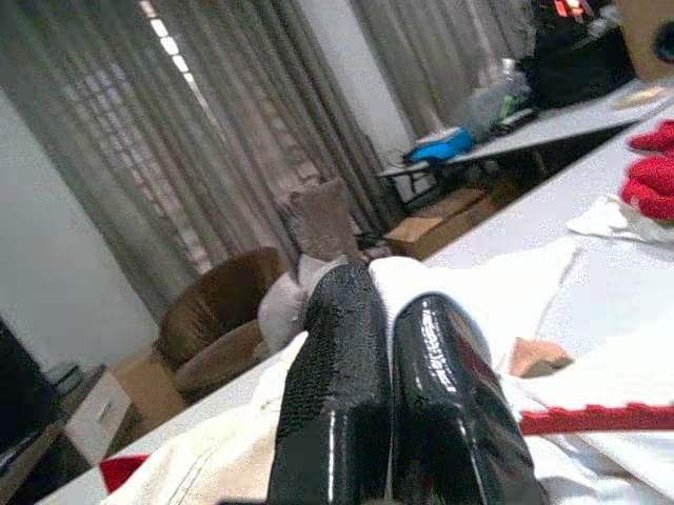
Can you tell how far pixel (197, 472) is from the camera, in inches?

Its depth is about 12.2 in.

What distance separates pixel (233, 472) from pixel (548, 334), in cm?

roughly 33.8 cm

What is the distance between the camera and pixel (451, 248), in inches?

About 32.5 in from the camera.

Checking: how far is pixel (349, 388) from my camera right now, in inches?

Around 2.4 in.

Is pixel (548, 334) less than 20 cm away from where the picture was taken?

No.

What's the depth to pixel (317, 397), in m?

Depth: 0.061 m.

